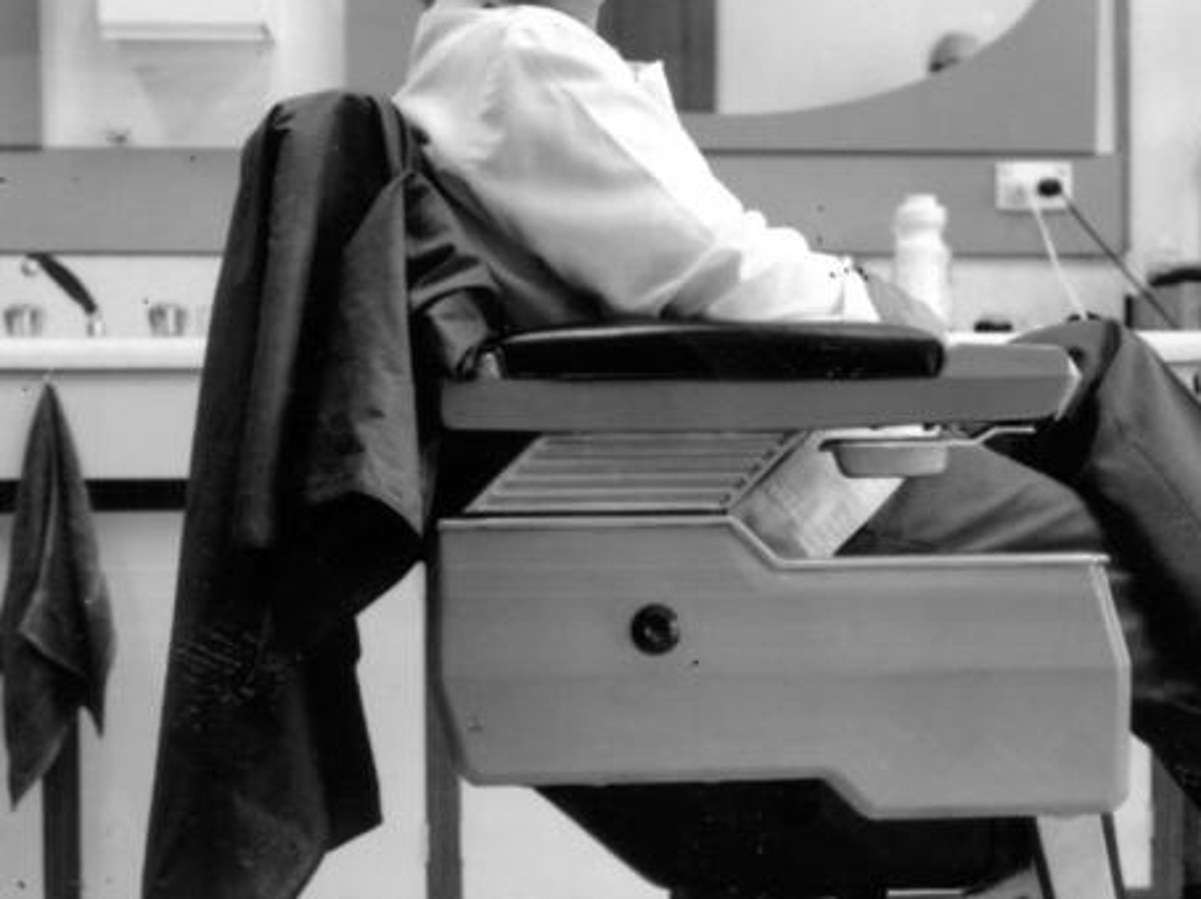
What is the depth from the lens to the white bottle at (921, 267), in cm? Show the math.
Opposite edges: (934, 194), (934, 318)
Actual span across the line of sight: about 22.5 cm
Span in the image = 318 - 194 = 124 px
Focal length: about 1870 px
Depth = focal length * actual span / span in the image = 1870 * 22.5 / 124 = 339.3 cm
